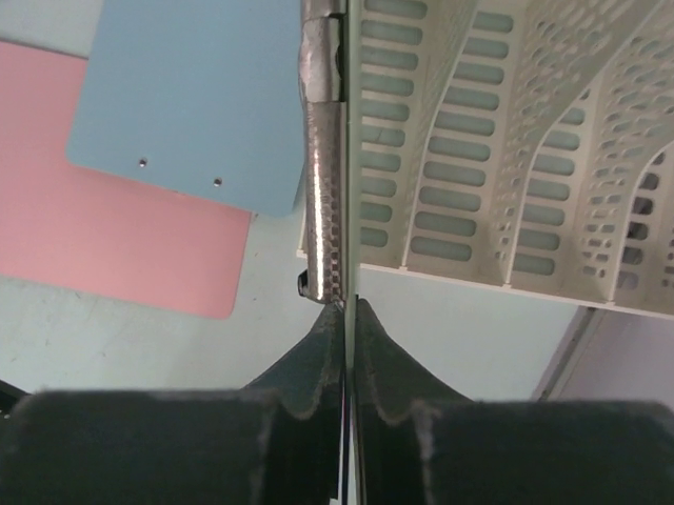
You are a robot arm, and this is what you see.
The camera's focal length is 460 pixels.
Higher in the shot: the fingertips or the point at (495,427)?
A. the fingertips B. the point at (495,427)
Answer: A
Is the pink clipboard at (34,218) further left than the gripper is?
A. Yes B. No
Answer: A
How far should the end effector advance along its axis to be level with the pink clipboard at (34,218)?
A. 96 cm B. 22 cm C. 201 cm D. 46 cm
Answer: B
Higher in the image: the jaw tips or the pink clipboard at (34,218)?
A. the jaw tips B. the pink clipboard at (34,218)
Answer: B
